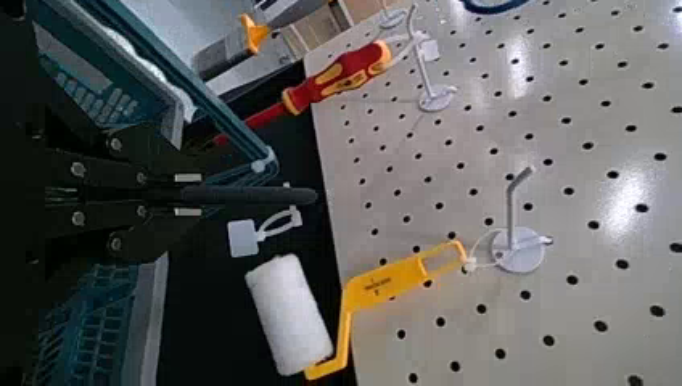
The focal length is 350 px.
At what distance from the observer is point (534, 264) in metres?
0.227

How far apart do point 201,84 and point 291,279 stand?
0.479 ft

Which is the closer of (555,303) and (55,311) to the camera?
(555,303)

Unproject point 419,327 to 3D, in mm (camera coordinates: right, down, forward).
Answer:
(53, 92, 242)

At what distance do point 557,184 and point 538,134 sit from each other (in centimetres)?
4.9

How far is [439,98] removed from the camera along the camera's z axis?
0.339 m

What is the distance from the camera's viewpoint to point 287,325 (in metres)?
0.244

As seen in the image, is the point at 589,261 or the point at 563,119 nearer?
the point at 589,261

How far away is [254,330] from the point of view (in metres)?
0.316

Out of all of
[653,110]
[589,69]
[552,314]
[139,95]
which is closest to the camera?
[552,314]

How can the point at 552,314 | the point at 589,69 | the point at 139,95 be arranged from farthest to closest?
the point at 139,95
the point at 589,69
the point at 552,314

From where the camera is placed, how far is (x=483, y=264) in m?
0.244

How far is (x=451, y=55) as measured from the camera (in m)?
0.368

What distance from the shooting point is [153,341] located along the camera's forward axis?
23.3 centimetres

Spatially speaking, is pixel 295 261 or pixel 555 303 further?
pixel 295 261

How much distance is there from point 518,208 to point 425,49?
0.506 feet

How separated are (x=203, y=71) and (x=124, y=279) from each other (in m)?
0.291

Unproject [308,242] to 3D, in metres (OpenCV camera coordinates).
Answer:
(-0.034, 0.046, 0.342)

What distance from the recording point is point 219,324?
338 millimetres

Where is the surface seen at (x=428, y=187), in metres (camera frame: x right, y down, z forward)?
(0.073, -0.007, 0.297)

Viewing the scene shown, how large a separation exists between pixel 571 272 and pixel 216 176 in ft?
0.863

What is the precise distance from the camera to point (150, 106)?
363 millimetres

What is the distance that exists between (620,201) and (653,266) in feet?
0.146
